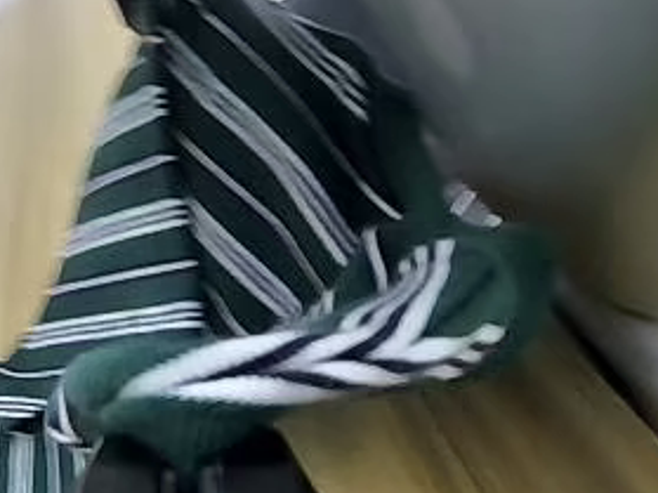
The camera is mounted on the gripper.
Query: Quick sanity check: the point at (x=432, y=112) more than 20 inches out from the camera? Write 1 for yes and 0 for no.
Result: 0
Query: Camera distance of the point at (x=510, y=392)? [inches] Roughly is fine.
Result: 8 inches
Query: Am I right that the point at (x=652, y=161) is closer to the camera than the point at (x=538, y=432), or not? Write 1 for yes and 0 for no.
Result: 1
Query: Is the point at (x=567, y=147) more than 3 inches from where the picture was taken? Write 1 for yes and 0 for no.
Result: 1
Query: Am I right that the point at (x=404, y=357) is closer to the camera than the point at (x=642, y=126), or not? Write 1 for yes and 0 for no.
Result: 1
